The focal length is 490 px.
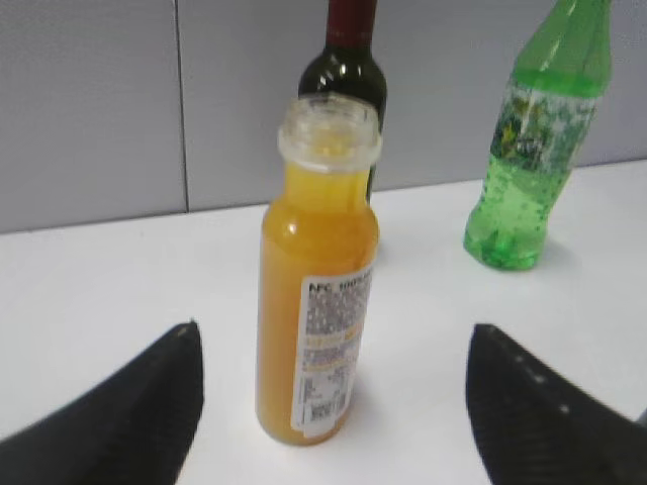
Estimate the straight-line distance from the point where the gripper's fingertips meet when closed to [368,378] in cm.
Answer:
19.6

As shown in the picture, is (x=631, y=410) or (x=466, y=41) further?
(x=466, y=41)

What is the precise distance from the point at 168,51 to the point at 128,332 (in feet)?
0.72

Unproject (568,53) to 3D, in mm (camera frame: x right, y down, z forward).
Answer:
(162, -118, 335)

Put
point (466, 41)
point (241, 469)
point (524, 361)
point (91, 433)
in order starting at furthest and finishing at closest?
point (466, 41), point (241, 469), point (524, 361), point (91, 433)

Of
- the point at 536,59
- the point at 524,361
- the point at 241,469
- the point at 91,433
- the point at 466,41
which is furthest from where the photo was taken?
the point at 466,41

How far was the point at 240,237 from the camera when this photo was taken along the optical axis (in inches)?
16.53

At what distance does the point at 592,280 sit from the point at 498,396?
35.9 cm

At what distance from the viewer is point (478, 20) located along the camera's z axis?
18.45 inches

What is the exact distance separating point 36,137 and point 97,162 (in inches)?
1.83

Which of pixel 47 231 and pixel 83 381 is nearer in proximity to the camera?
pixel 83 381

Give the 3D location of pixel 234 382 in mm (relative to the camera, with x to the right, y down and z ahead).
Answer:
(-55, 92, 297)

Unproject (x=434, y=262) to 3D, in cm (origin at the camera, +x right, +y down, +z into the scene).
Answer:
(8.9, 2.8, 41.1)

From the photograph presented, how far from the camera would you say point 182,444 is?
0.347 feet

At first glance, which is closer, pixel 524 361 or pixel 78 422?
pixel 78 422

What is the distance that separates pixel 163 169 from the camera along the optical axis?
17.53 inches

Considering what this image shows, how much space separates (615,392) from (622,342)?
0.05m

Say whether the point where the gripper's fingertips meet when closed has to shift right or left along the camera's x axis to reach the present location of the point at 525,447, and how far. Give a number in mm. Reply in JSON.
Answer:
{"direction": "right", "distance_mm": 33}

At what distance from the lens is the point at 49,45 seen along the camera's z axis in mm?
362

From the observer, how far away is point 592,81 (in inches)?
13.25

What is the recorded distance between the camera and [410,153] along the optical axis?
1.710 ft

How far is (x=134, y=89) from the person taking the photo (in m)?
0.40

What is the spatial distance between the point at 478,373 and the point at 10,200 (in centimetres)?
42.5

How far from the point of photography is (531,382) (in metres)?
0.09

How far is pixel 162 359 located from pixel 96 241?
34.2 cm

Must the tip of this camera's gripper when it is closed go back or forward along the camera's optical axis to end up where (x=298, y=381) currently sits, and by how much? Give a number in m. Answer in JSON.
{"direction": "forward", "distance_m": 0.119}

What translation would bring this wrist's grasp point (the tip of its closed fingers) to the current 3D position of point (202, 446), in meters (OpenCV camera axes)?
(-0.067, 0.082, 0.142)
